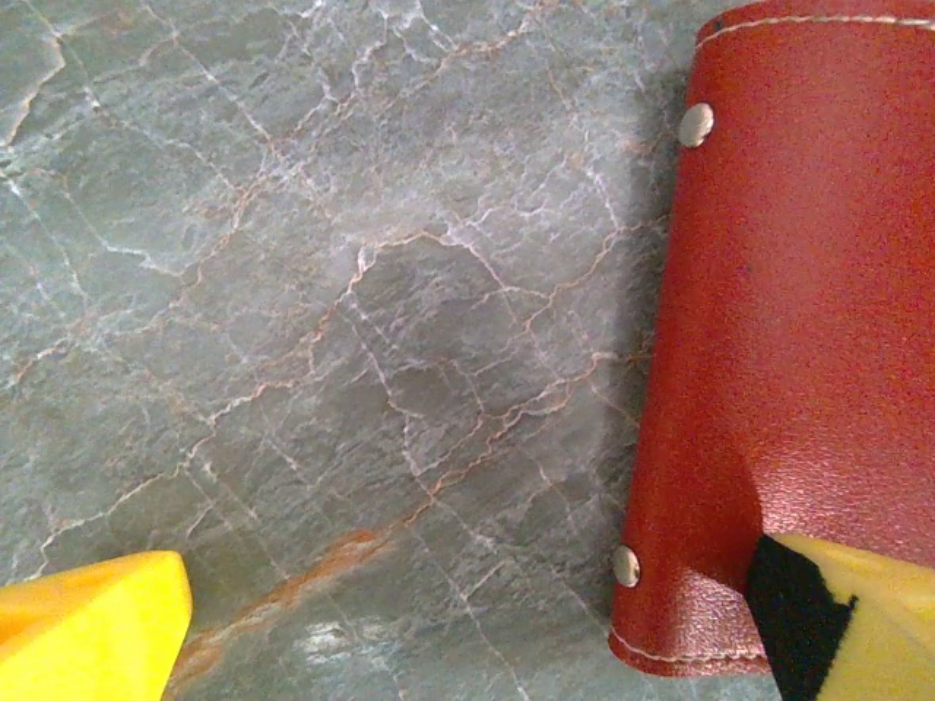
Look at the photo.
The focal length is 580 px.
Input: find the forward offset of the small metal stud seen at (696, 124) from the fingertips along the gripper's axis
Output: about 1.0 inches
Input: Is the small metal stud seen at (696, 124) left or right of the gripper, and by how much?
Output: right: 1.4 inches
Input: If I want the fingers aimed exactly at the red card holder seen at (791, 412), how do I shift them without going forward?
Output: right: 1.9 inches; up: 1.0 inches
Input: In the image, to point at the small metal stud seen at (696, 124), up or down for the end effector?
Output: up
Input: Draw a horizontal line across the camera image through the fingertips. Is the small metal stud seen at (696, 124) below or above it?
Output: above
